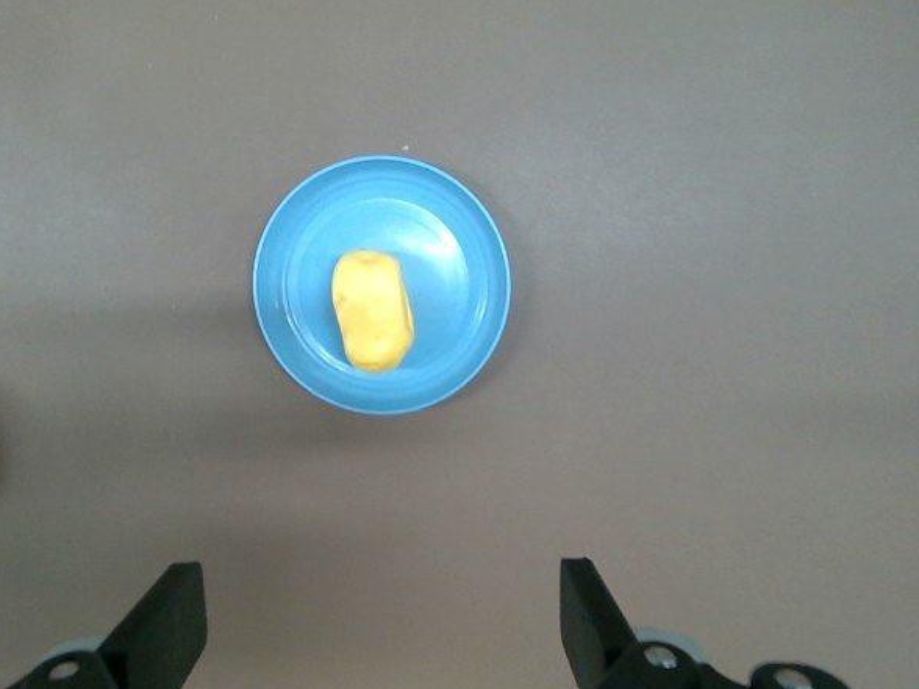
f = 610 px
> How far is the light-blue plate located at column 396, row 207 from where the picture was taken (centimeters)?
46.8 cm
> Report fingertip-to-yellow potato located at column 368, row 285 range. (Unit: centimeters)
29.3 cm
> I'm the arm. In my wrist camera, how far is the light-blue plate located at column 396, row 207 above or below where I'm pointing (centimeters)?
13.5 cm up
